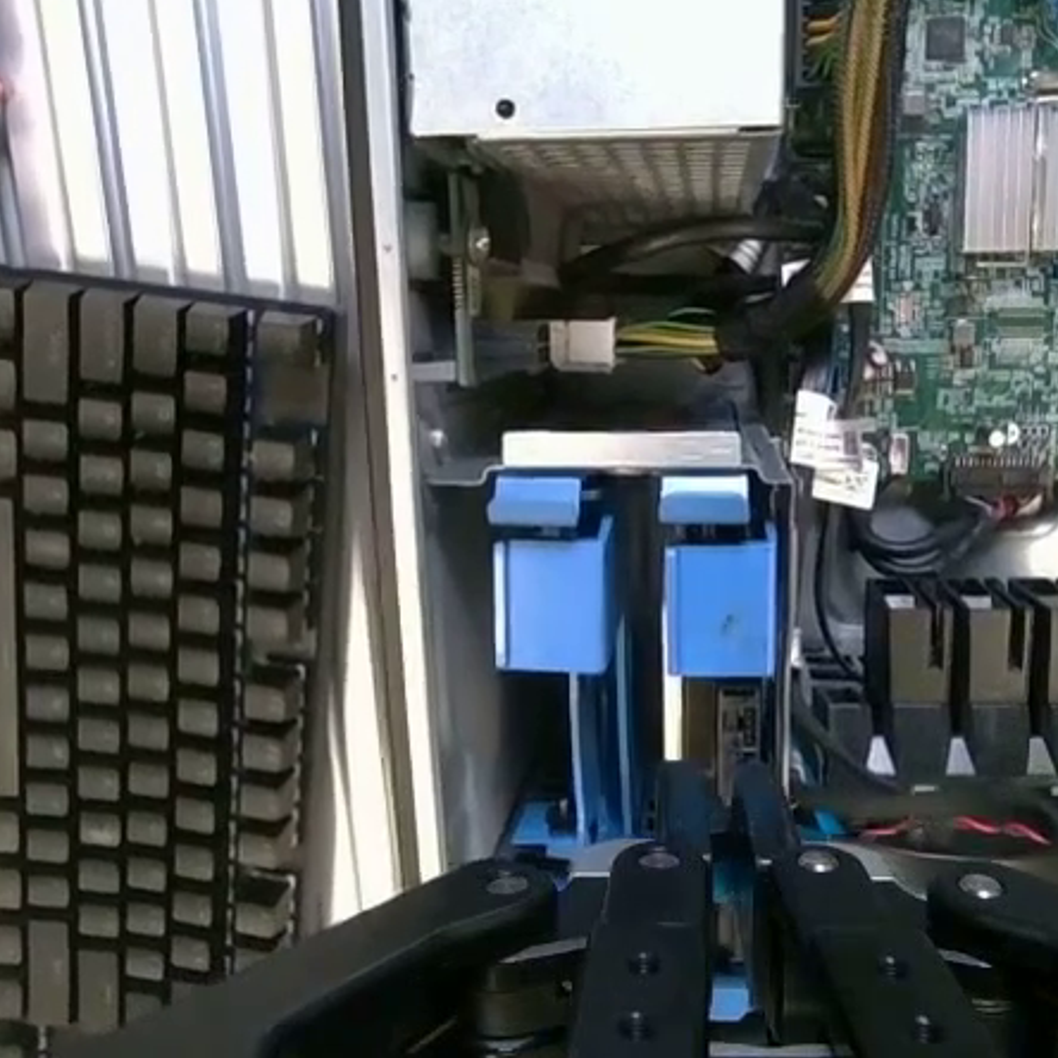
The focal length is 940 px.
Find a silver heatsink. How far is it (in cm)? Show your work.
Position in the image: (1037, 175)
Edges: (1038, 103), (1038, 251)
Apparent size = 251 − 103 = 148 px
Actual size ≈ 4.3 cm
Depth = focal length × actual size ÷ apparent size = 940 × 4.3 ÷ 148 = 27.3 cm
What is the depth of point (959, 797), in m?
0.234
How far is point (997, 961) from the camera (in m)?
0.093
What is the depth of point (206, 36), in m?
0.321
